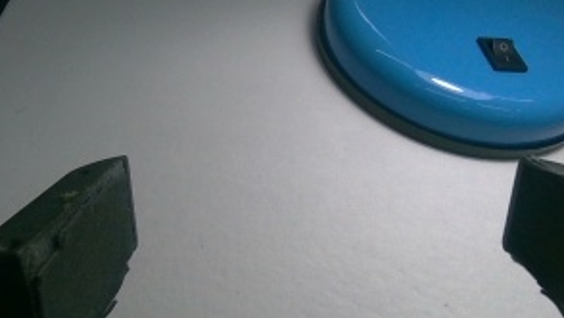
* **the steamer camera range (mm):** not visible
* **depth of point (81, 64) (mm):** 189
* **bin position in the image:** can't see any bin
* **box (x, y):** not visible
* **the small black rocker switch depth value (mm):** 185
